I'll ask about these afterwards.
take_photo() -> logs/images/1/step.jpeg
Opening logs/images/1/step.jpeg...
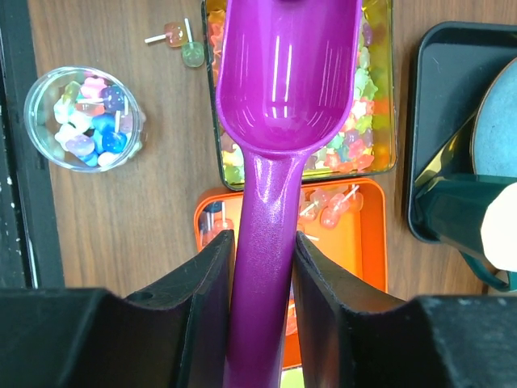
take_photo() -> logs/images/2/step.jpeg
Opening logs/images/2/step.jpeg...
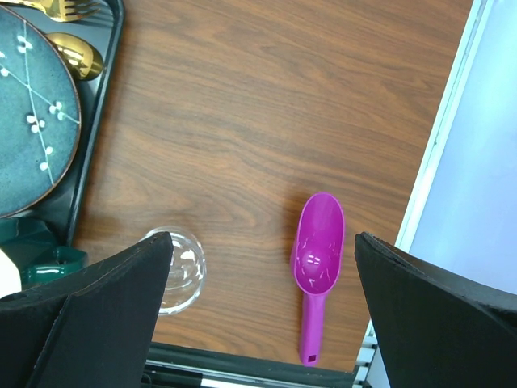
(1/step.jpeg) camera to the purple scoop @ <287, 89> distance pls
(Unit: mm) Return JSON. {"value_mm": 143}
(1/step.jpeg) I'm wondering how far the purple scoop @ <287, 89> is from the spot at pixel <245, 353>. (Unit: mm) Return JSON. {"value_mm": 112}
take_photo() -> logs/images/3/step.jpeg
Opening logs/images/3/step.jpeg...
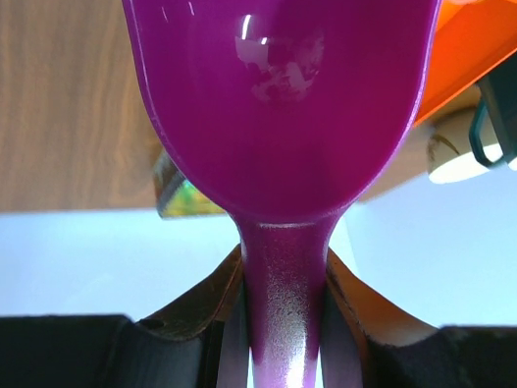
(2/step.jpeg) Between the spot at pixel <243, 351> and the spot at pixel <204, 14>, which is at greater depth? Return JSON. {"value": "spot at pixel <243, 351>"}
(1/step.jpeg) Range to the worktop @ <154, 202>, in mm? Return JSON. {"value_mm": 327}
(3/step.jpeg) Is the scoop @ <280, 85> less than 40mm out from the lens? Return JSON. {"value": false}
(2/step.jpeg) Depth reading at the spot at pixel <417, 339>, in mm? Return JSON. {"value_mm": 89}
